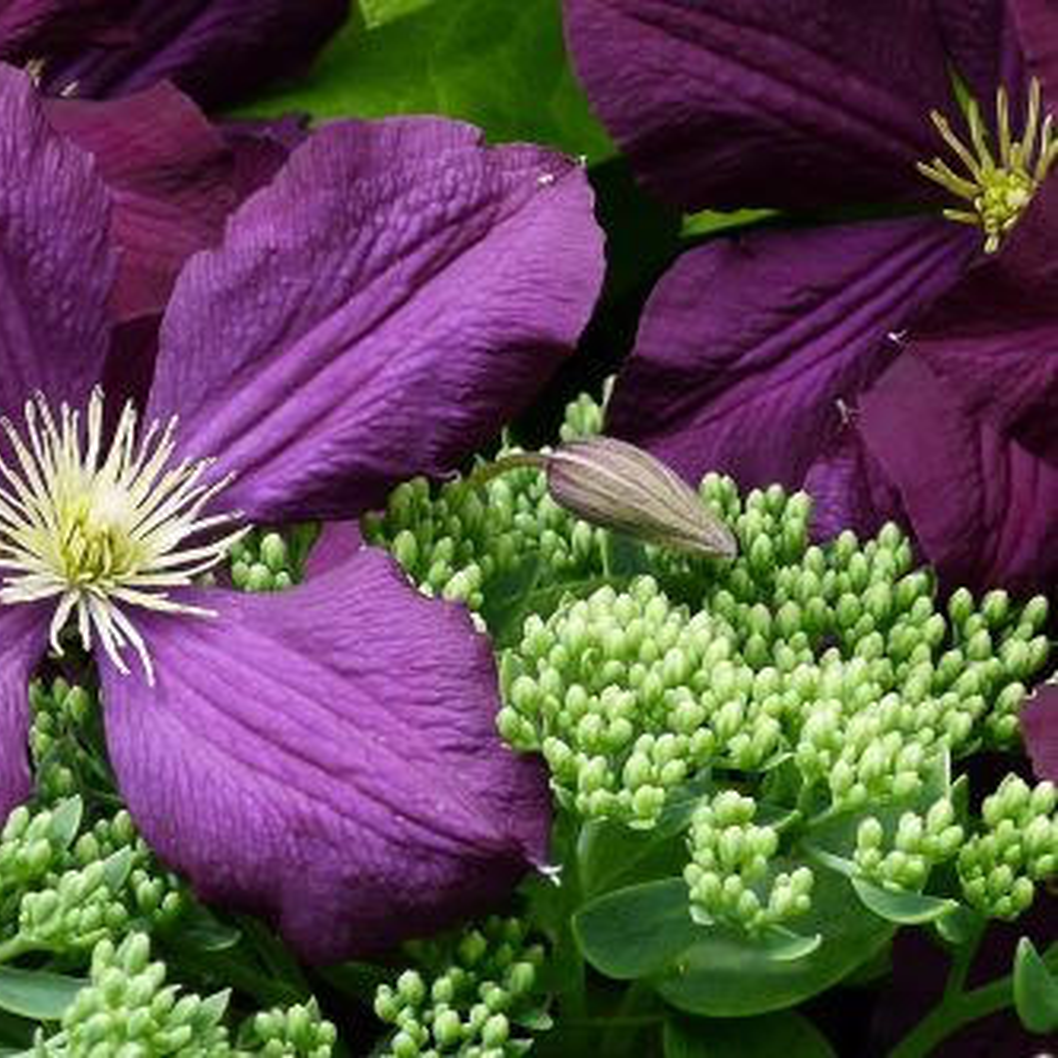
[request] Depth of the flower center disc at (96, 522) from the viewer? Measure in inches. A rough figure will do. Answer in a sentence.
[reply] It's about 21 in away.
